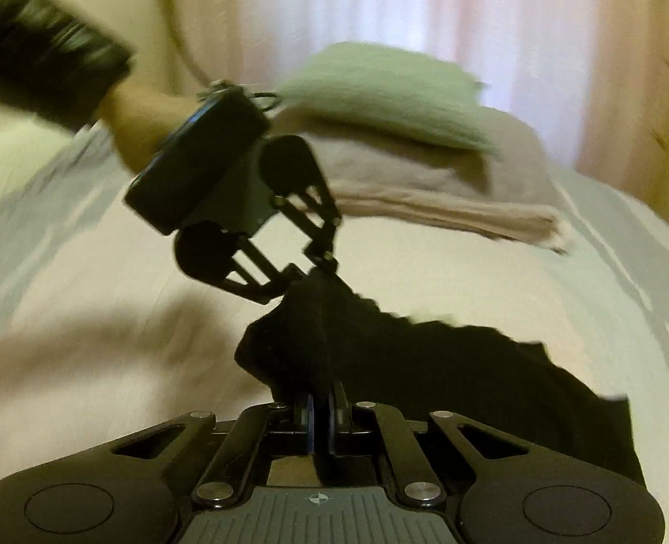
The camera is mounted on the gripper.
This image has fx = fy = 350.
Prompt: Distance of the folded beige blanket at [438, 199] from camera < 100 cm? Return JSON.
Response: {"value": true}

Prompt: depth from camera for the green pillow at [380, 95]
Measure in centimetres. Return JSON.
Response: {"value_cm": 54.2}

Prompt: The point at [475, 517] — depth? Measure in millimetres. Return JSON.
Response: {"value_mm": 46}

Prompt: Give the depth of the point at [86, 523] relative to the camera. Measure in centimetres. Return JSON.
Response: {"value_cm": 3.6}

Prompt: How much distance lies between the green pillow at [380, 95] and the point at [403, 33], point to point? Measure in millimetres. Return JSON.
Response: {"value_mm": 1031}

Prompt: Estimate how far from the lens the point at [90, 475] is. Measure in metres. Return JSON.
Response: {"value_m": 0.048}

